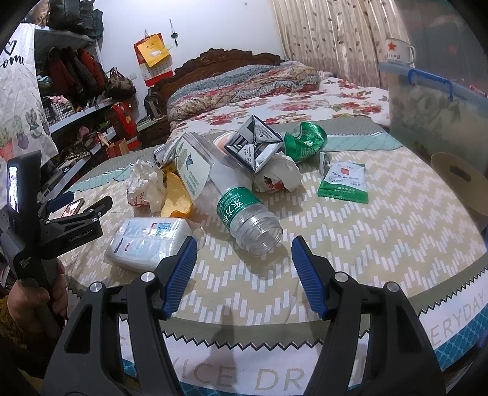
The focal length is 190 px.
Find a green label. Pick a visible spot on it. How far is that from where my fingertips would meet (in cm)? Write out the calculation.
Where the fingertips would meet: pixel (245, 247), depth ≈ 12.9 cm
Green label: pixel (238, 198), depth ≈ 16.8 cm
Forward = object depth − fingertip depth = 16.8 − 12.9 = 3.9 cm
Right of the fingertips ≈ -0.7 cm
Down from the fingertips ≈ -3.4 cm
Total distance = √(forward² + right² + down²) = √(3.9² + (-0.7)² + (-3.4)²) = 5.2 cm
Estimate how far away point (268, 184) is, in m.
0.221
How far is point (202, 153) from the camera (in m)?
0.211
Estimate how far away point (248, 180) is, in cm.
20.1
